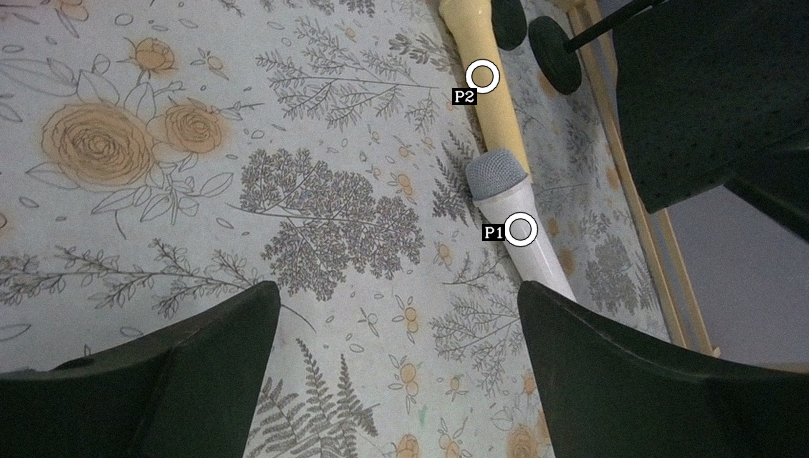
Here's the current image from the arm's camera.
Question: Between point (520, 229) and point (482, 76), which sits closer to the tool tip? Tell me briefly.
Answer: That's point (520, 229).

